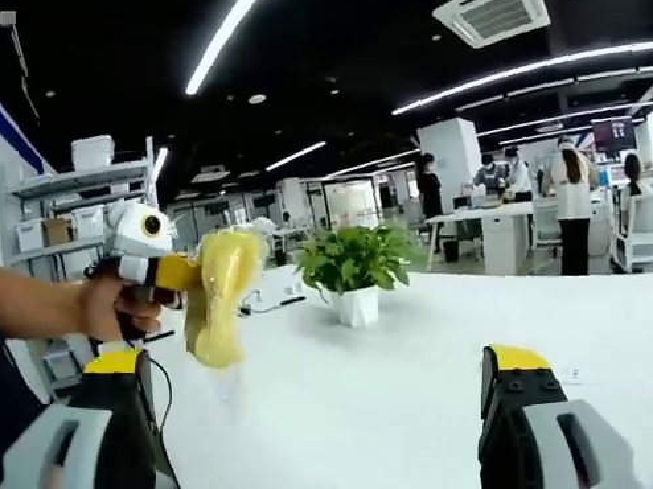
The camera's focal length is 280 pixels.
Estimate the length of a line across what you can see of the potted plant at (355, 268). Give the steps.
True size ≈ 29.4 cm
Edge pixels: (328, 293), (399, 229)
Size in pixels = sqrt((399 - 328)^2 + (293 - 229)^2) = 96 px
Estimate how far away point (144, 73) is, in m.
2.151
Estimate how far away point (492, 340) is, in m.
0.561
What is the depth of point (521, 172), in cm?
325.8
